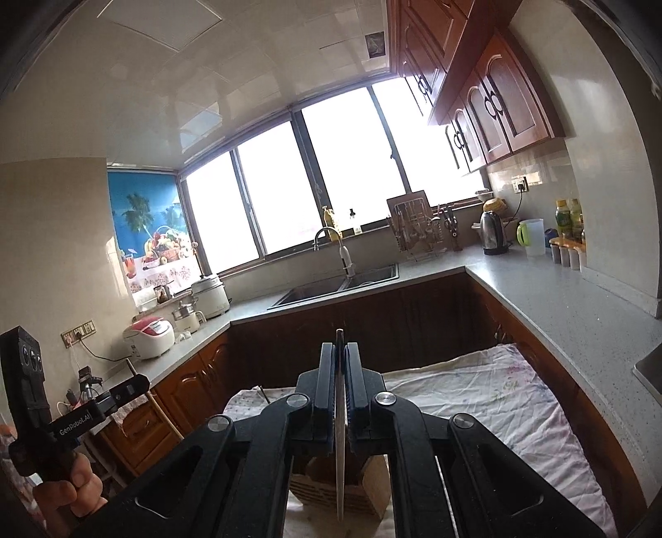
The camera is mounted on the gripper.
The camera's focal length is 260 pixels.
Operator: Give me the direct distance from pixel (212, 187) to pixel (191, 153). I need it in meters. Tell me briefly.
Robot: Measured in 3D, the distance from pixel (212, 187) to pixel (191, 153) is 0.44 meters.
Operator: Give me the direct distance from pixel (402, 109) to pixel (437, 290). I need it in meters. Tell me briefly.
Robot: Measured in 3D, the distance from pixel (402, 109) to pixel (437, 290) is 1.49 meters.
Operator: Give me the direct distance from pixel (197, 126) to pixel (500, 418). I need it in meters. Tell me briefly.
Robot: Measured in 3D, the distance from pixel (197, 126) to pixel (500, 418) is 2.37 meters.
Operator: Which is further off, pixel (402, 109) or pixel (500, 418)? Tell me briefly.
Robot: Given pixel (402, 109) and pixel (500, 418), the farther one from the lens is pixel (402, 109).
